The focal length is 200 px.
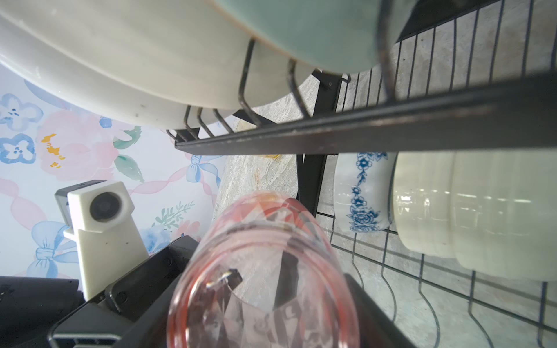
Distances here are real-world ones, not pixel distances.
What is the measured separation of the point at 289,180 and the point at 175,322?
35.3 cm

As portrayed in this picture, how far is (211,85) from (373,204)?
0.540 ft

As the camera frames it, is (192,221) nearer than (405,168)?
No

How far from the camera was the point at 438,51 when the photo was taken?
24.5 cm

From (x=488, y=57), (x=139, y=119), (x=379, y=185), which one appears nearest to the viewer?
(x=139, y=119)

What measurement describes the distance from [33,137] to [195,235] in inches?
18.24

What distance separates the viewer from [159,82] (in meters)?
0.07

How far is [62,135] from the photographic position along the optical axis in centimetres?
46.3

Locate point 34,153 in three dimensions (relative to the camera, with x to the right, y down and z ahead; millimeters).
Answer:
(-513, -44, 437)

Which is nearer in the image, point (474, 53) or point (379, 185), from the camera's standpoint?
point (379, 185)

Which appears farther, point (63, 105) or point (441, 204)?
point (63, 105)

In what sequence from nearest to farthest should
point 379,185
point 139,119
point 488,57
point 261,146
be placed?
1. point 261,146
2. point 139,119
3. point 379,185
4. point 488,57

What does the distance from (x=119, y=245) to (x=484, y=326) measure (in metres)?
0.33

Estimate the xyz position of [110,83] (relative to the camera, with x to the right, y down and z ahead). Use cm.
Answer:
(-7.4, -4.1, 9.5)

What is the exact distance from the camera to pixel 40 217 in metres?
0.45

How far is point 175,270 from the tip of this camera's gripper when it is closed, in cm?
13.1

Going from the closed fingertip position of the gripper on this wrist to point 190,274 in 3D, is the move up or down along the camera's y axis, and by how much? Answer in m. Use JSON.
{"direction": "up", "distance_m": 0.021}

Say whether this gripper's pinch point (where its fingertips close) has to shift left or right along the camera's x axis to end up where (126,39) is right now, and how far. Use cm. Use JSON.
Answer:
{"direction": "left", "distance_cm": 3.8}

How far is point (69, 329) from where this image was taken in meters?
0.12

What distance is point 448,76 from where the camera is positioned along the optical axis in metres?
0.23

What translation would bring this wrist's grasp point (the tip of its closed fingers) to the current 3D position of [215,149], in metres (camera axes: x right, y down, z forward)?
(-0.026, -0.064, 0.018)

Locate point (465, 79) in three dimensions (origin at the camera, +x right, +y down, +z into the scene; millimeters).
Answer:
(228, -99, 219)

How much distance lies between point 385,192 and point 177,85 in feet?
0.58

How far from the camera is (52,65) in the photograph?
0.08 m

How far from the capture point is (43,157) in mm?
445

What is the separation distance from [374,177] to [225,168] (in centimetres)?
52.2

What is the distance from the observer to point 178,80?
0.221 ft
